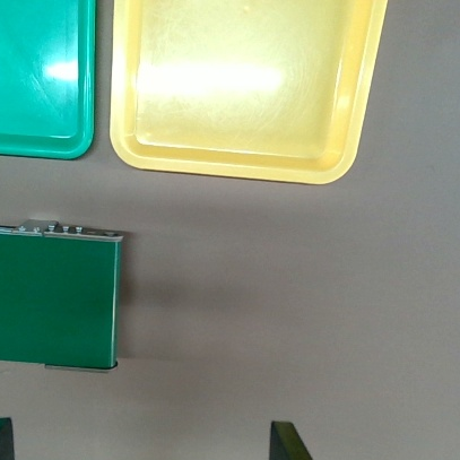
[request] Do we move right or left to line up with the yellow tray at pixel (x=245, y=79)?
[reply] For alignment with the yellow tray at pixel (x=245, y=79), the direction of travel is right.
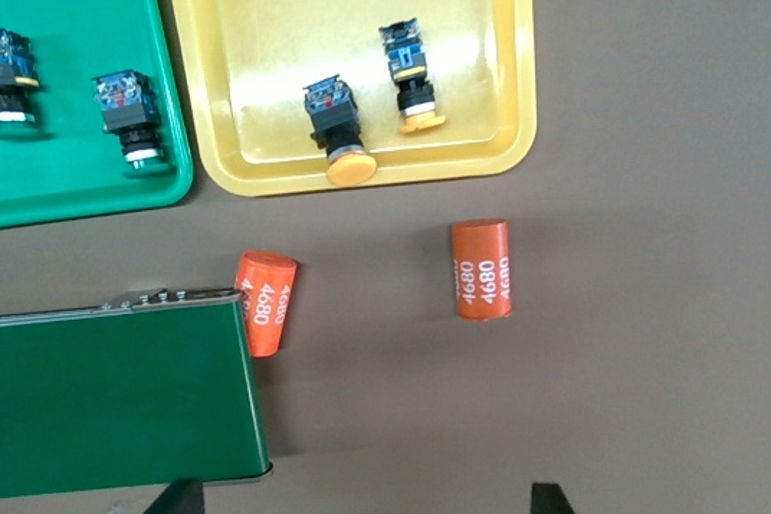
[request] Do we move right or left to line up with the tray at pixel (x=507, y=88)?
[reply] For alignment with the tray at pixel (x=507, y=88), the direction of travel is right.
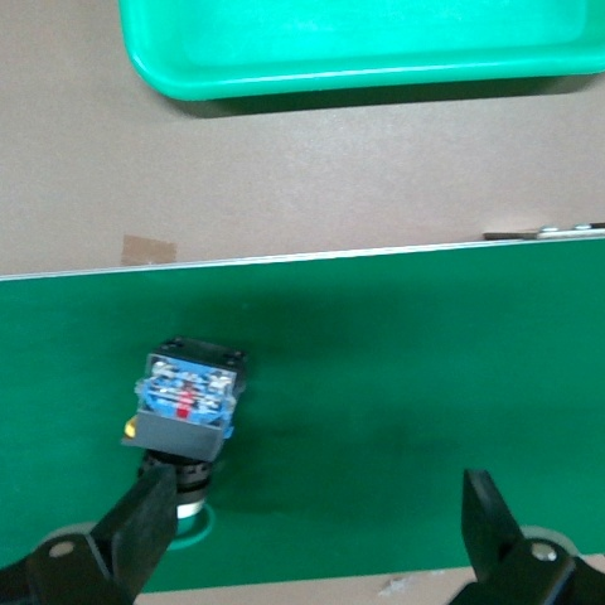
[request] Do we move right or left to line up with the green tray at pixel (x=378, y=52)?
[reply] For alignment with the green tray at pixel (x=378, y=52), the direction of travel is right.
